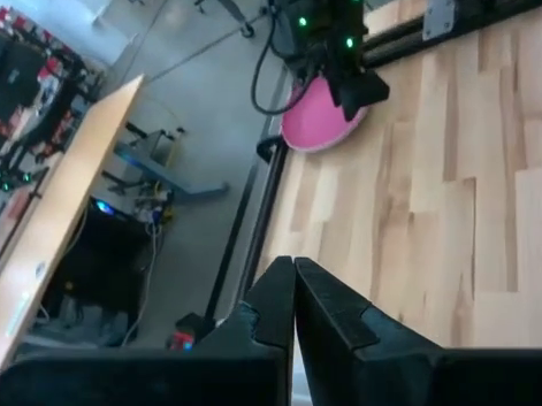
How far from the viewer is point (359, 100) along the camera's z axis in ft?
1.649

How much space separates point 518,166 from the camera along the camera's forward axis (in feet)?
1.553

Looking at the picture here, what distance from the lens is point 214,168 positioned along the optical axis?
263.9 cm

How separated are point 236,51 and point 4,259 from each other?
2.414 m

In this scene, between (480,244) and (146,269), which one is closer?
(480,244)

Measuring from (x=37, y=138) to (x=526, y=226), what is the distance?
117.93 inches

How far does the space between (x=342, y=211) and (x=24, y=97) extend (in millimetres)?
2756

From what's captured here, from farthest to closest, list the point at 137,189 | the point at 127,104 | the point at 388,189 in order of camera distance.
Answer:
the point at 137,189 > the point at 127,104 > the point at 388,189

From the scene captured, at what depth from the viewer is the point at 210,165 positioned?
2711mm

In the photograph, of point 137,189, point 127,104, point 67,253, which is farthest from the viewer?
point 137,189

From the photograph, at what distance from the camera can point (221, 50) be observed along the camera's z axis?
3521 millimetres

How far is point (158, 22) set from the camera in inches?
201.79

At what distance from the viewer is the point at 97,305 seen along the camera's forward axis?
2.208 meters

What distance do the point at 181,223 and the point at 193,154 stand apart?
640 millimetres

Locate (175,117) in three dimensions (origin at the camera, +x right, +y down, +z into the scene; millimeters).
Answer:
(-865, -767, 3343)

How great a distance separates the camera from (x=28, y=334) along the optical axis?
1.915 m

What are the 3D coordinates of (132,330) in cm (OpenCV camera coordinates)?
(-87.5, 80.9, 231.4)

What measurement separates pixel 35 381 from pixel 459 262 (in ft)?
1.650

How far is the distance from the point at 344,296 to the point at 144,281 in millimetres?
2624

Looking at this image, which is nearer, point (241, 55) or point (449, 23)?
point (449, 23)

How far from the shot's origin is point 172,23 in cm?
487.4

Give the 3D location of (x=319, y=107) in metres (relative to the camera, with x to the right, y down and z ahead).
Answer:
(0.098, -0.195, 0.768)

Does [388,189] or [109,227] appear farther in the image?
[109,227]
